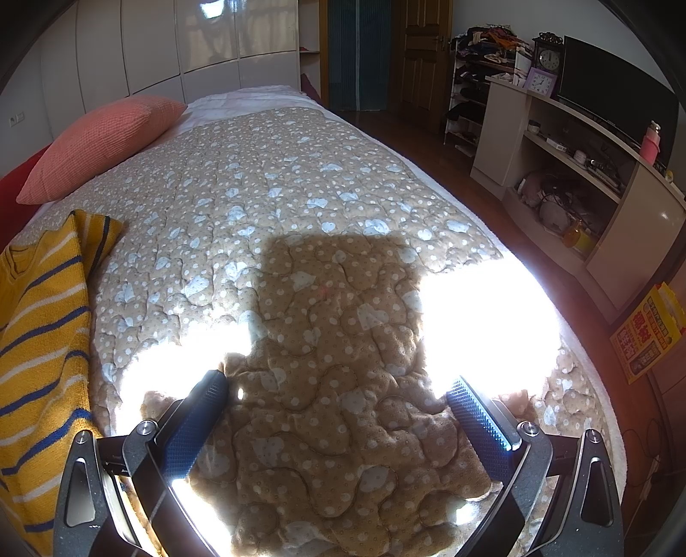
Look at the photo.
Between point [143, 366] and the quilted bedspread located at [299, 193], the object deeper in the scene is the quilted bedspread located at [299, 193].
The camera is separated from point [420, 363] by 110 mm.
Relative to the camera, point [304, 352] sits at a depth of 113 mm.
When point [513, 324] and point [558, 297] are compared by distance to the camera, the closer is point [513, 324].
